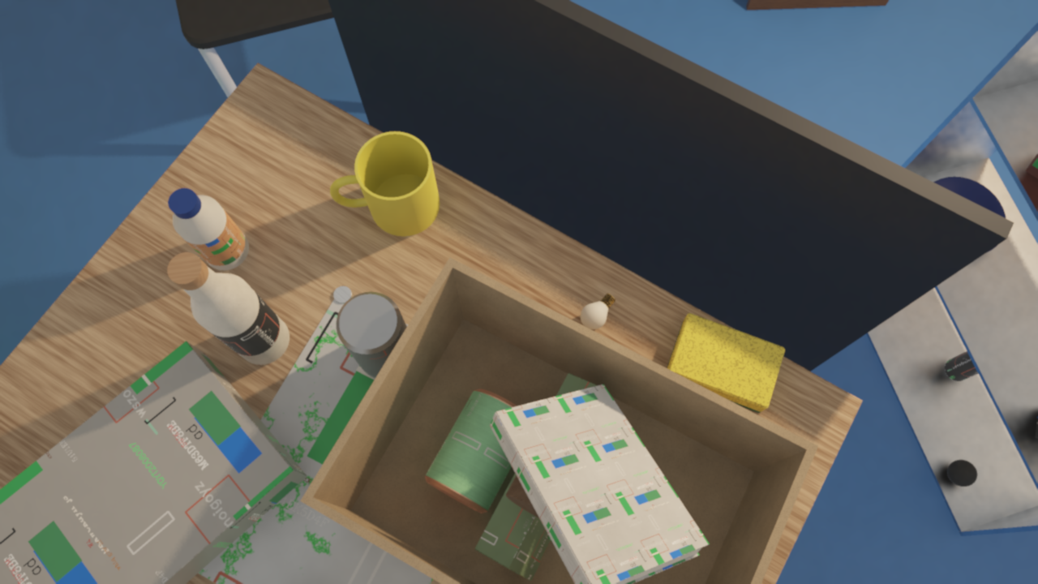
### How wide is the mug where the fingers would close on it?
A. 0.111 meters B. 0.071 meters C. 0.272 meters D. 0.174 meters
A.

### Depth reading at the bottle located at <230, 310>?
A. 0.766 meters B. 0.178 meters C. 0.369 meters
A.

